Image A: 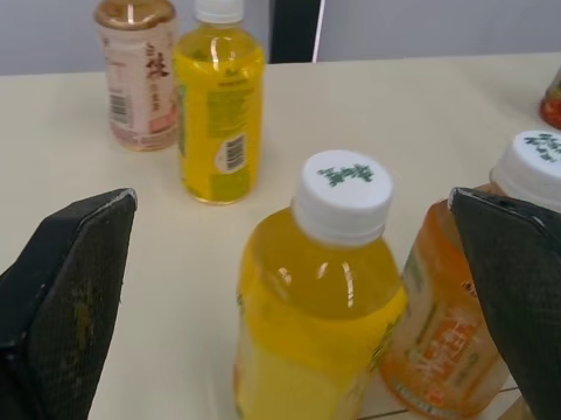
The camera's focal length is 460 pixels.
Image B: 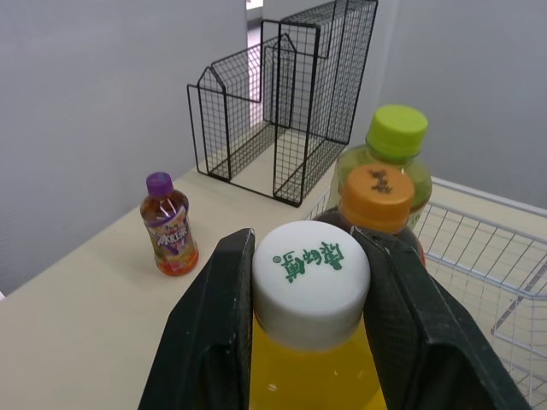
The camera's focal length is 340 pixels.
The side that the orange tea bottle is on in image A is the right.
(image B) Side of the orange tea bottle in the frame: left.
